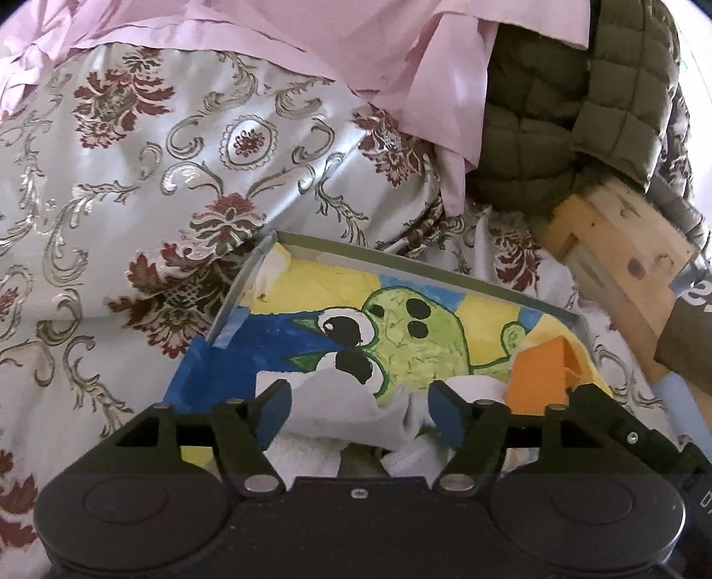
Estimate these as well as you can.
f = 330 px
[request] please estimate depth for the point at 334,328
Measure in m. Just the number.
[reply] 0.294
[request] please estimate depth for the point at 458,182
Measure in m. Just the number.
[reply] 0.460
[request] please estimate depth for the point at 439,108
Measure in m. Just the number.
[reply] 0.427
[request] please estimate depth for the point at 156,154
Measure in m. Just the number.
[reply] 0.276
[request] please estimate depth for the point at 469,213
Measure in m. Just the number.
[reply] 0.489
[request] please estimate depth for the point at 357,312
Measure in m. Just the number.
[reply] 0.309
